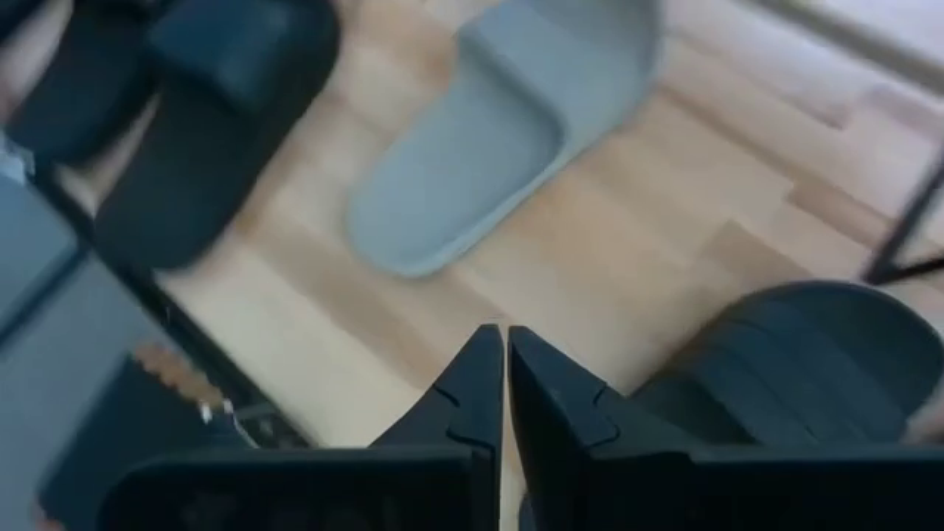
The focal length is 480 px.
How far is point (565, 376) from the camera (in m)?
0.078
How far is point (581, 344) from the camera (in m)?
0.296
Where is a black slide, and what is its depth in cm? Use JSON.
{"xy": [782, 362], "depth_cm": 22.8}
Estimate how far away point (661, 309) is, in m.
0.294
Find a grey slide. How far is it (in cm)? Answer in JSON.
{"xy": [509, 126], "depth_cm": 30.7}
